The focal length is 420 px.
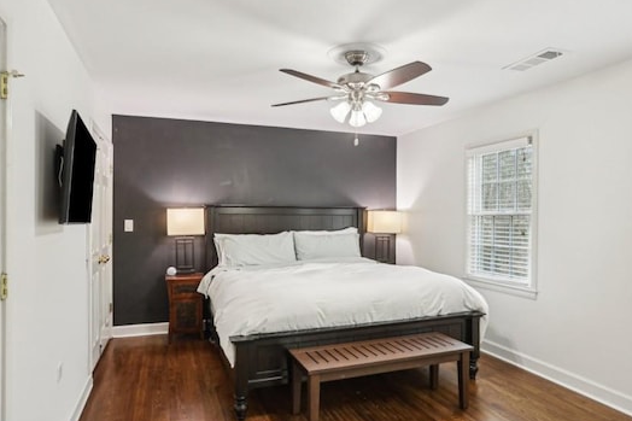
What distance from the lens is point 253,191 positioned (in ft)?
17.2

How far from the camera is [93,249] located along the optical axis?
363cm

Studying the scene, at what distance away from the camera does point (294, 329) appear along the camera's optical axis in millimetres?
2979

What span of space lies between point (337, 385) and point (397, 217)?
2663 mm

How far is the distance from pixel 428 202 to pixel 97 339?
155 inches

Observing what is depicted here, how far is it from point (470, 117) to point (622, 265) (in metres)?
2.12

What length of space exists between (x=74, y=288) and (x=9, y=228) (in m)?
1.31

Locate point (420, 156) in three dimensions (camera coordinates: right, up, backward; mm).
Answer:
(1361, 707, -5449)

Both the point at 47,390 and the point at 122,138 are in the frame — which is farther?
the point at 122,138

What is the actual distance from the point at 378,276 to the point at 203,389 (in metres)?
1.71

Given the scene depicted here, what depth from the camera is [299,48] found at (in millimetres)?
2819

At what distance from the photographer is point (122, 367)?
375 centimetres

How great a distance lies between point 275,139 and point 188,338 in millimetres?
2596

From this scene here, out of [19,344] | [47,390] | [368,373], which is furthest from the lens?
[368,373]

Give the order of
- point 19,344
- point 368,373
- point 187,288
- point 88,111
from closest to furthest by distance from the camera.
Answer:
point 19,344 < point 368,373 < point 88,111 < point 187,288

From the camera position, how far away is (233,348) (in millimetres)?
2849

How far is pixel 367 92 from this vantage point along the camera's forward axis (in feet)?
9.64

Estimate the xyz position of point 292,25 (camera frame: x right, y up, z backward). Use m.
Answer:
(-0.14, 1.10, -2.49)

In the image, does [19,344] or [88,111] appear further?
[88,111]

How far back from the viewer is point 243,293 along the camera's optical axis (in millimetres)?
3214

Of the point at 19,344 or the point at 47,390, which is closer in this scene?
the point at 19,344

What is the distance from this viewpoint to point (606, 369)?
3.12 m

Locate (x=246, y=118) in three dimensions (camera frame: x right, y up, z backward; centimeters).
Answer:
(-82, 109, -496)
